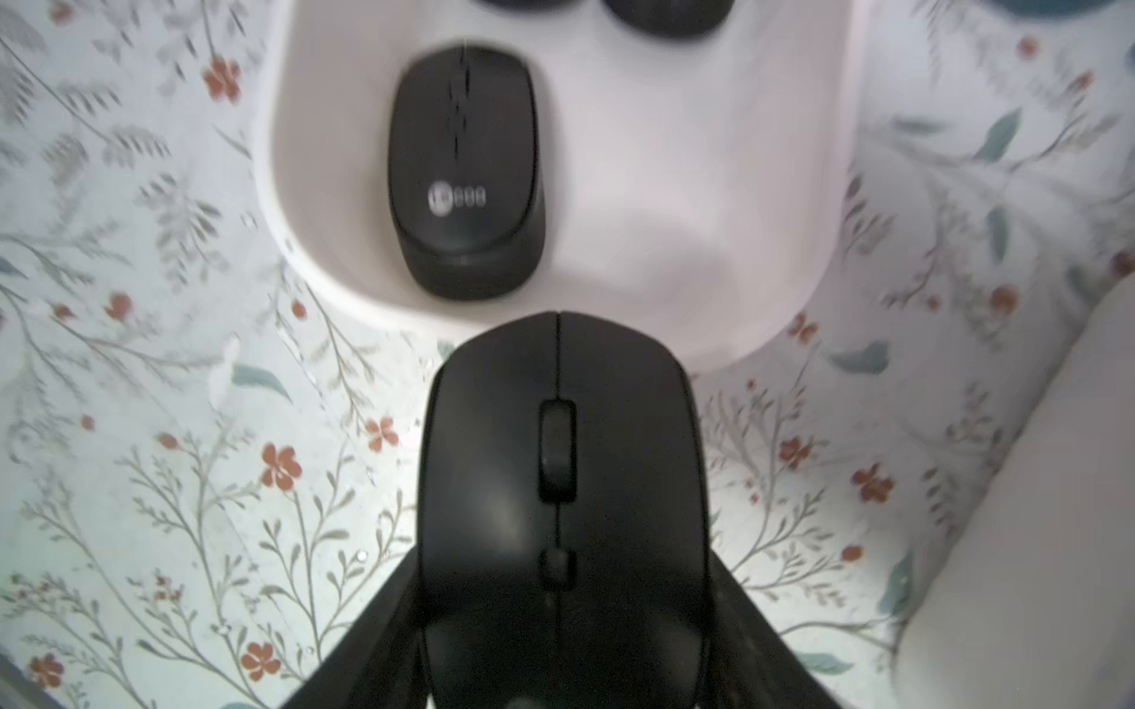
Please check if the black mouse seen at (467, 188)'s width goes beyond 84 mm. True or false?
false

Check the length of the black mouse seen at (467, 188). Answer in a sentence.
I'd guess 96 mm.

